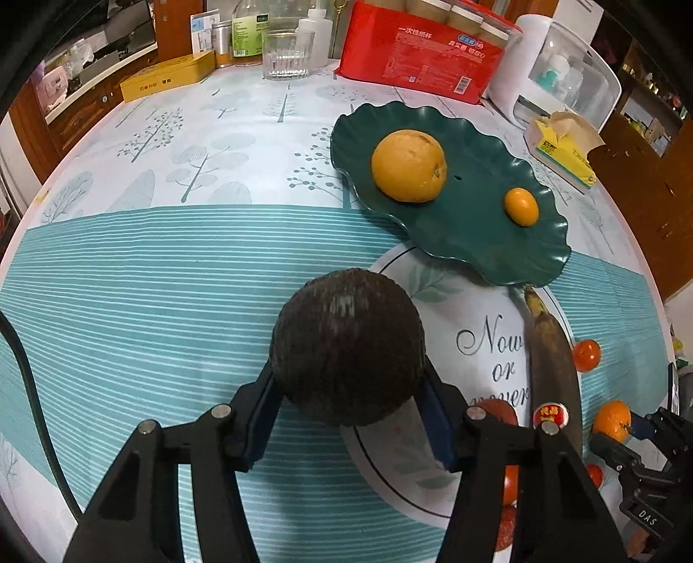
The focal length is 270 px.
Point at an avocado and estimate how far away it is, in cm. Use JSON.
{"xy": [347, 351], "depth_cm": 8.0}
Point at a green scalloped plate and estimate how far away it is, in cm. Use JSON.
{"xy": [465, 225], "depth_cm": 18.8}
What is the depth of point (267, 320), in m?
0.14
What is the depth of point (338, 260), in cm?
16.2
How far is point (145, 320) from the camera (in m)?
0.13
